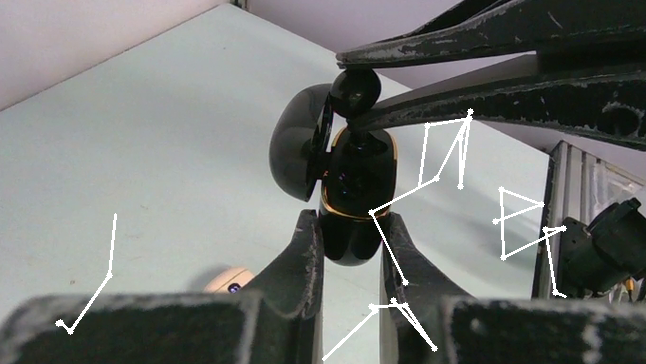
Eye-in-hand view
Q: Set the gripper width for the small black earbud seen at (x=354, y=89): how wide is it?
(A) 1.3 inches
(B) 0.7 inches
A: (B)
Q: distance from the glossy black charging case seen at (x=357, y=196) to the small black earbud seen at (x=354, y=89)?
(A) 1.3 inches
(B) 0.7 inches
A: (A)
